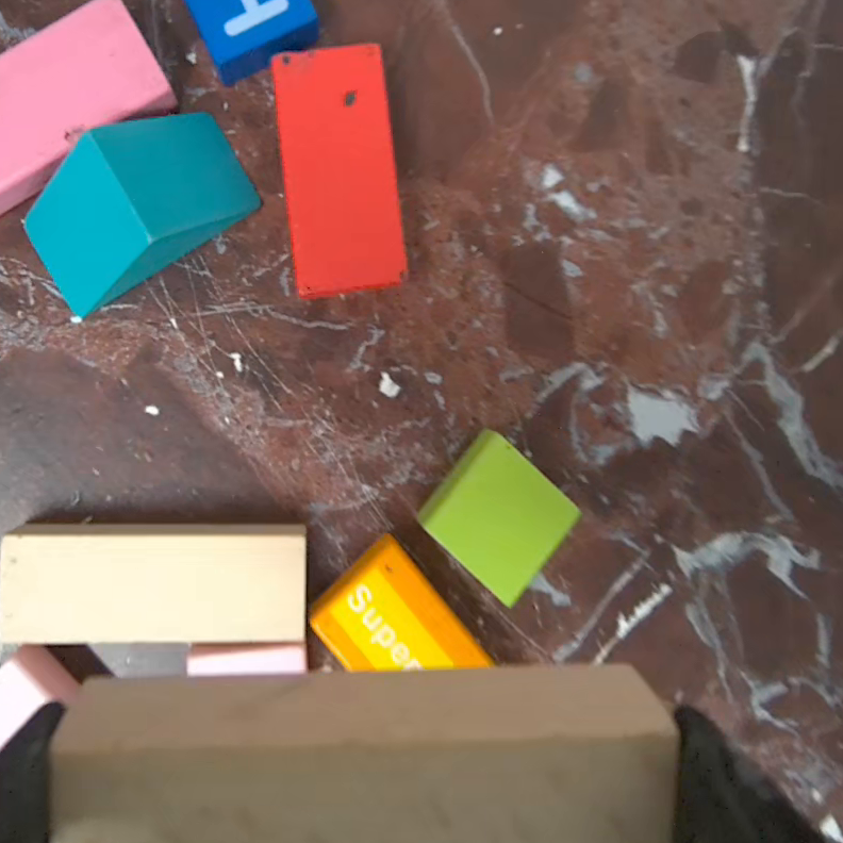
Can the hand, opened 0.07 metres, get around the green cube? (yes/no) Yes.
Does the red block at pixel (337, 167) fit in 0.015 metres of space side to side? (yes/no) No.
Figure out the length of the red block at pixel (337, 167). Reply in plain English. Physically, the red block at pixel (337, 167) is about 0.061 metres in length.
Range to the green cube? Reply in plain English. The distance from the camera to the green cube comes out to 0.187 metres.
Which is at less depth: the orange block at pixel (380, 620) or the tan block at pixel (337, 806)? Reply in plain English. In the comparison between the orange block at pixel (380, 620) and the tan block at pixel (337, 806), the closer to the camera is the tan block.
